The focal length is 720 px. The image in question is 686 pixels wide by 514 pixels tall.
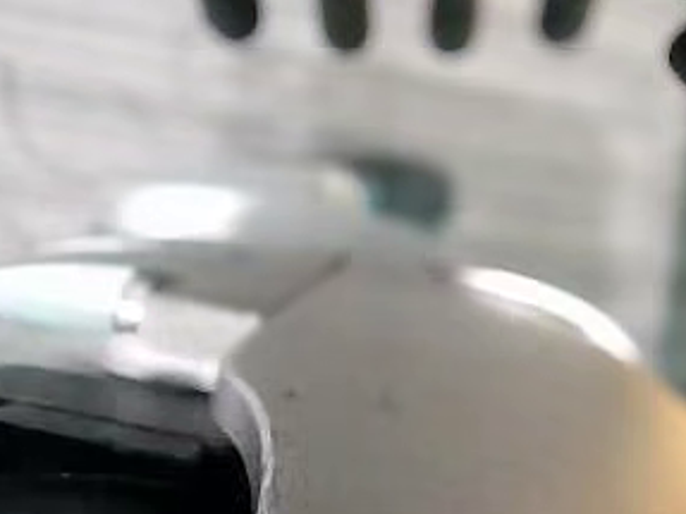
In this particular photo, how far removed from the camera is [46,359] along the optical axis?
139 millimetres

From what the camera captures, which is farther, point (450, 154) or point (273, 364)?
point (450, 154)

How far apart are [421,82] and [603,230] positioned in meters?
0.19

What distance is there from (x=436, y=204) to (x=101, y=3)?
0.924 ft

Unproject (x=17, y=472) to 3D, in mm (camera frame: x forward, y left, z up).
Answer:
(86, 37, -24)

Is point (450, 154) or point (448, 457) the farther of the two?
point (450, 154)

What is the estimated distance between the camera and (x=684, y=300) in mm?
583

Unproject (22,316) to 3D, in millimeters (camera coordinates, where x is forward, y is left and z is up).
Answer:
(144, 62, -11)

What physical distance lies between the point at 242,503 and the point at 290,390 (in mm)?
13

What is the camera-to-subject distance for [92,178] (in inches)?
20.00

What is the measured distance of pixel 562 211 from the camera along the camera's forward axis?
562mm

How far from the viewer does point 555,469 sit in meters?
0.09

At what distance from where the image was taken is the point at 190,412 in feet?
0.29

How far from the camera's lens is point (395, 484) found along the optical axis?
7.6 cm

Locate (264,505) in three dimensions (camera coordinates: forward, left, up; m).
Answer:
(0.070, 0.007, -0.023)

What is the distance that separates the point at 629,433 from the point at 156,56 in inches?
18.82

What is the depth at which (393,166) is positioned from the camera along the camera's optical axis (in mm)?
538

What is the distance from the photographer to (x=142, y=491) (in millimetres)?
84

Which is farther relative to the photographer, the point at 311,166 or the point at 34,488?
the point at 311,166

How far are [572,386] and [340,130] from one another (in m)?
0.44

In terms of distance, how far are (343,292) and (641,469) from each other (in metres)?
0.05
